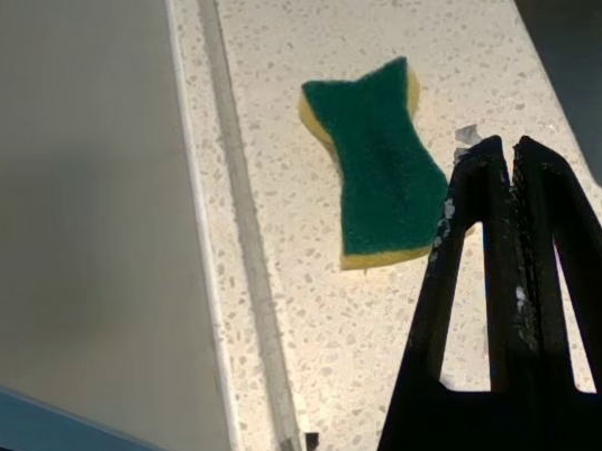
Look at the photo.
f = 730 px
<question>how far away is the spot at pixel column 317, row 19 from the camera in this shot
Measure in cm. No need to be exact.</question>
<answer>43 cm</answer>
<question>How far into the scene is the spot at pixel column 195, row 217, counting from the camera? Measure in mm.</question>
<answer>341 mm</answer>
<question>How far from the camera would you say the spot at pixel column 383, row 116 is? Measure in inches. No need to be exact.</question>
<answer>15 in</answer>
